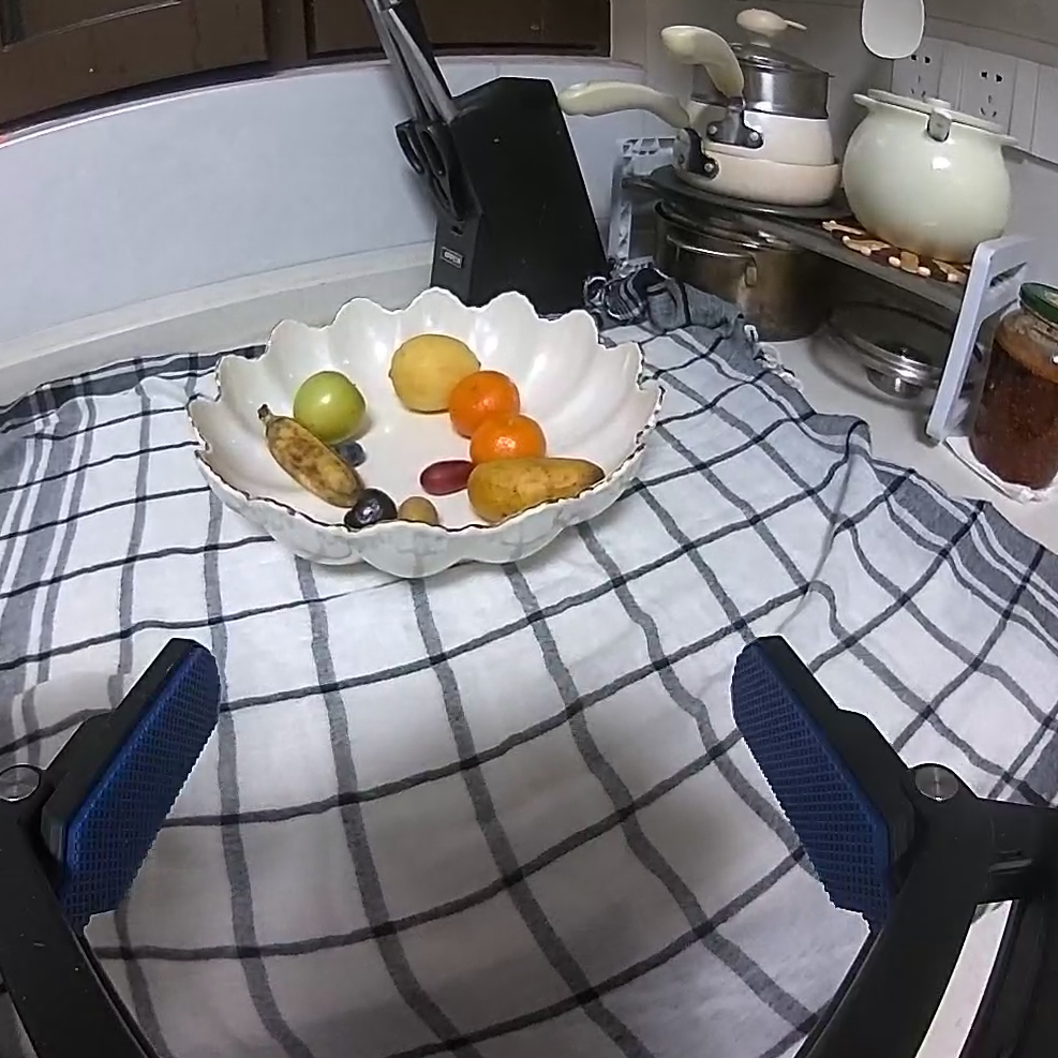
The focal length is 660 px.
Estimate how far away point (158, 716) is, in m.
0.08
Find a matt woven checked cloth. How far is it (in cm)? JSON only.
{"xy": [520, 734], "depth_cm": 27.1}
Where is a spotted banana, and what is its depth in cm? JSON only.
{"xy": [311, 452], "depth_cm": 39.5}
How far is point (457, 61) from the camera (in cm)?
58.8
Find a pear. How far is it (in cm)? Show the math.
Location: (529, 481)
Edge pixels: (469, 499), (586, 461)
Span in pixels = √((586 − 469)² + (499 − 461)²) = 123 px
Real span ≈ 6.8 cm
Distance = focal length × real span / span in pixels = 660 × 6.8 / 123 = 36.5 cm
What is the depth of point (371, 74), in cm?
54.7
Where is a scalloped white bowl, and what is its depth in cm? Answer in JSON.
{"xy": [578, 359], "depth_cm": 46.6}
